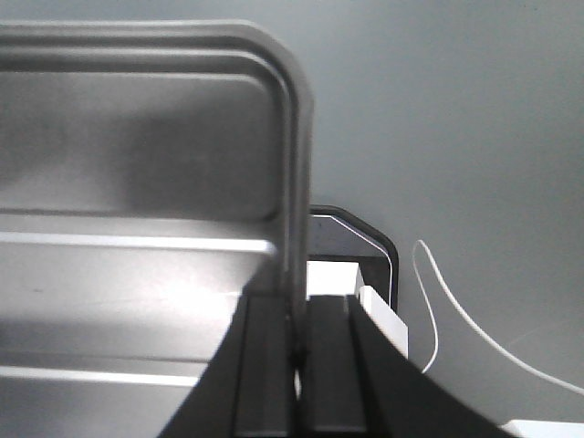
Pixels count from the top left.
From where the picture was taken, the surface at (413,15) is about 1.04 m away.
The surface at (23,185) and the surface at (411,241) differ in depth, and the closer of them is the surface at (23,185).
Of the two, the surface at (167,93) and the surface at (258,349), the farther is the surface at (167,93).
